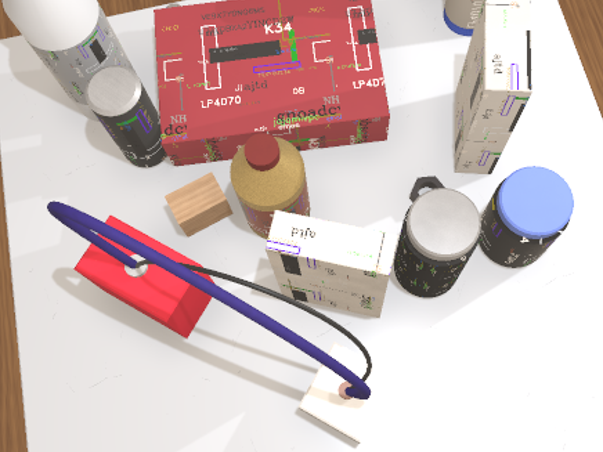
The distance from the camera to pixel (494, 201) is 681 mm.
Looking through the camera, the can at (126, 114) is about 692 mm away.
Relative to the camera, the box at (493, 80) sits at a depth of 616 mm.
Of pixel (495, 163) and pixel (361, 249), the camera is farther from pixel (495, 163).
Measured in 3D, the distance from the can at (126, 114) to the box at (493, 80) is 329 mm.
Ranking pixel (551, 180) and pixel (317, 62) by depth, the farther comes out as pixel (317, 62).
The distance from the camera to the jar at (436, 242) is 611 mm.
In this image, the depth of pixel (517, 115) is roughly 653 mm.
